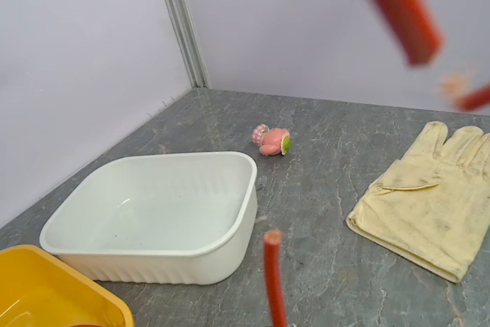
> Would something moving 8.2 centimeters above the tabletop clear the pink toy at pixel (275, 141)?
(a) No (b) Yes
b
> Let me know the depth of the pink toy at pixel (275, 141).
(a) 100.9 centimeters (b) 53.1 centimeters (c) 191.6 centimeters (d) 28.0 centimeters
b
